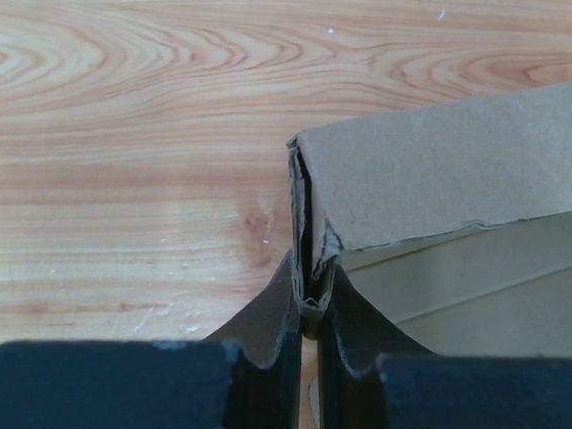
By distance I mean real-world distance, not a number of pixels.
Determine the distance from the spot at (73, 240) to the spot at (56, 310). Reply in plain English.
Answer: The 3D distance between the spot at (73, 240) and the spot at (56, 310) comes to 3.1 cm.
Determine the distance from the spot at (551, 66) to the spot at (391, 285). Reply in plain English.
Answer: The 3D distance between the spot at (551, 66) and the spot at (391, 285) comes to 15.6 cm.
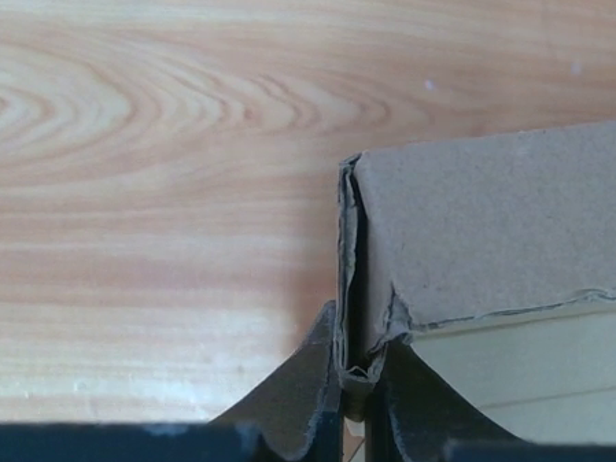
Determine the distance from the spot at (62, 302) to the spot at (581, 67). Reply in plain English.
Answer: The 3D distance between the spot at (62, 302) and the spot at (581, 67) comes to 23.1 cm.
Determine the distance from the spot at (500, 88) to the spot at (161, 362). Reply in plain English.
Answer: The 3D distance between the spot at (500, 88) and the spot at (161, 362) comes to 17.6 cm.
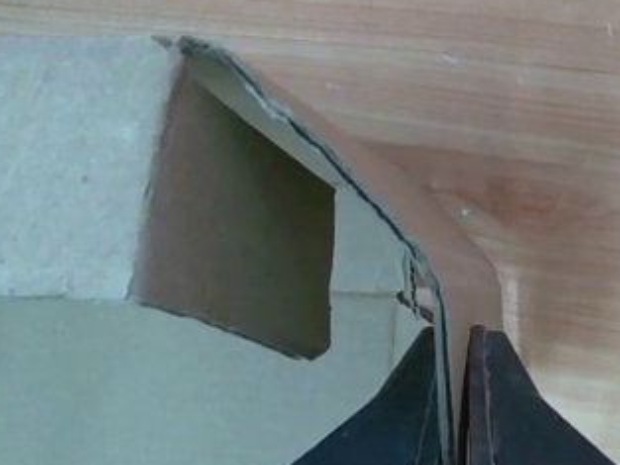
Determine the distance from the spot at (60, 224) to the spot at (401, 279). Reply in plain English.
Answer: The 3D distance between the spot at (60, 224) and the spot at (401, 279) comes to 12.9 cm.
Determine the distance from the spot at (242, 46) to the spot at (561, 149). Reply in plain English.
Answer: The 3D distance between the spot at (242, 46) and the spot at (561, 149) comes to 9.3 cm.
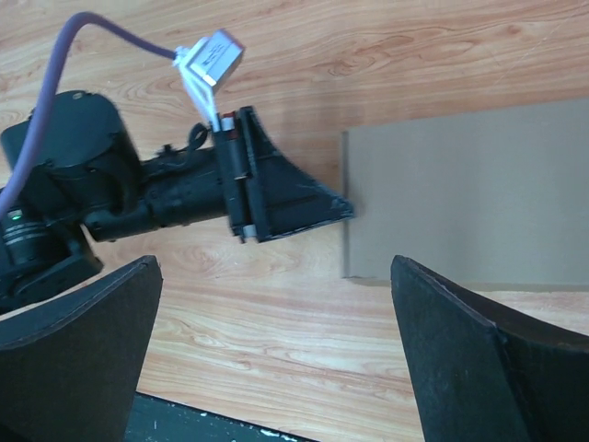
Determine the distance from the spot at (327, 54) to the spot at (97, 52). Reply in plain English.
Answer: The 3D distance between the spot at (327, 54) and the spot at (97, 52) comes to 35.0 cm.
Determine the distance from the spot at (68, 116) to the spot at (24, 304). Reply in plain English.
Answer: The 3D distance between the spot at (68, 116) and the spot at (24, 304) comes to 13.5 cm.
